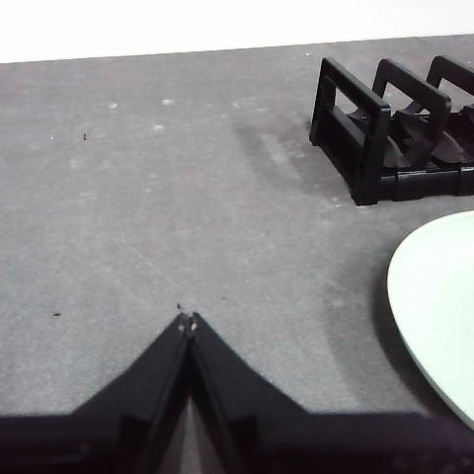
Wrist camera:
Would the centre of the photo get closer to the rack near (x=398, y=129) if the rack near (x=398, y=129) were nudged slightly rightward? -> No.
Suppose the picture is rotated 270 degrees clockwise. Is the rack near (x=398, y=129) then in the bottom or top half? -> Top.
